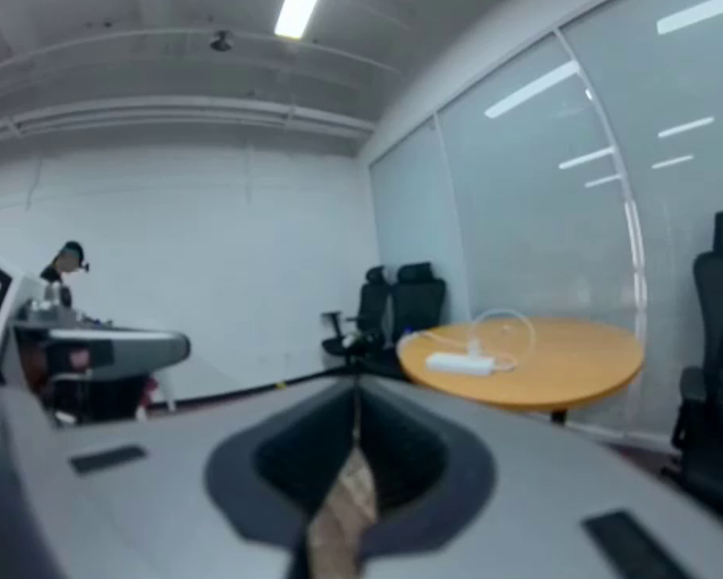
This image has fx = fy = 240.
closest between the point at <546, 241> and the point at <415, 291>:
point at <546, 241>
estimated depth of the point at <201, 304> (feet):
6.7
Distance (the point at <208, 347>, the point at <546, 241>) (feet):
9.3
